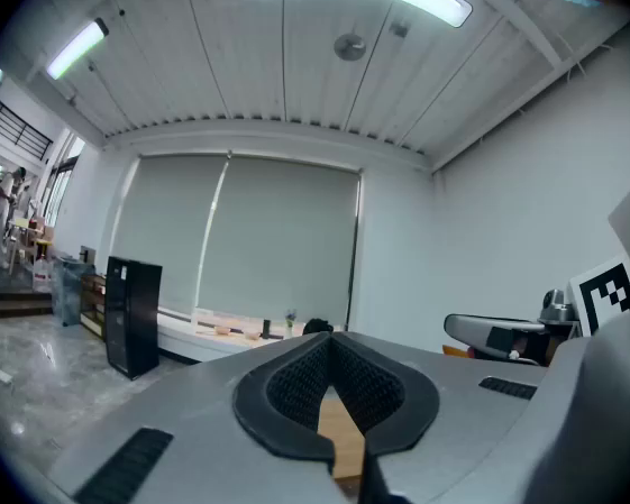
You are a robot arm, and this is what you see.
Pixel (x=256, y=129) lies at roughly 66.7 inches from the camera.
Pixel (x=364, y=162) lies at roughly 74.3 inches from the camera.
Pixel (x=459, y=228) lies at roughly 59.4 inches from the camera.
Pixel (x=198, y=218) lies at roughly 71.6 inches from the camera.
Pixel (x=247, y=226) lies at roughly 72.7 inches from the camera.
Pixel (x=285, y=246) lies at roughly 72.9 inches from the camera.
